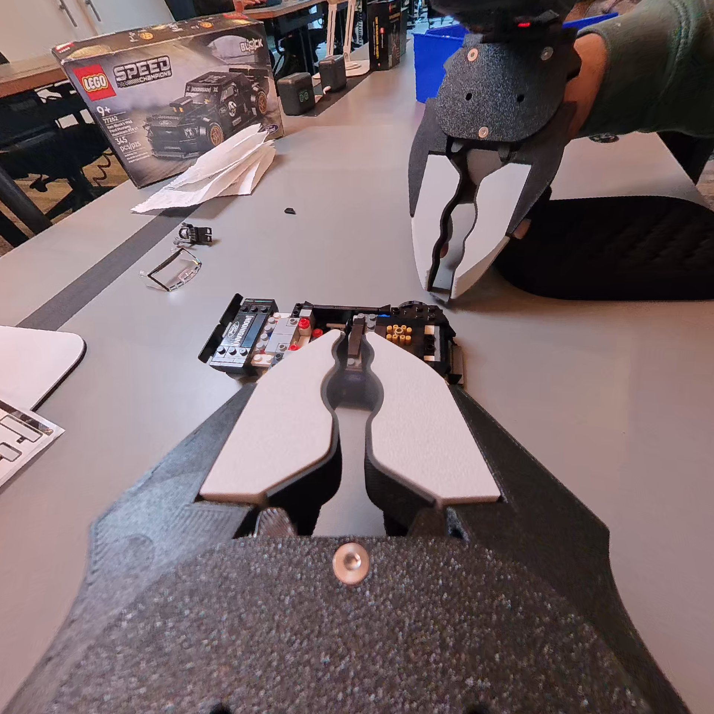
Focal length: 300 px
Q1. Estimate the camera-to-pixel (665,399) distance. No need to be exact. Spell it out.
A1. eighteen centimetres

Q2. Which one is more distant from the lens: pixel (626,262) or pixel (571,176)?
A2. pixel (571,176)

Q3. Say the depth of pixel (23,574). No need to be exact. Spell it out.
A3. fifteen centimetres

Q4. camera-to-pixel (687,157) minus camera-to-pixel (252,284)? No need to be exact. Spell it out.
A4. thirty-two centimetres

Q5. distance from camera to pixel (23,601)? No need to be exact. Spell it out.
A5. fifteen centimetres

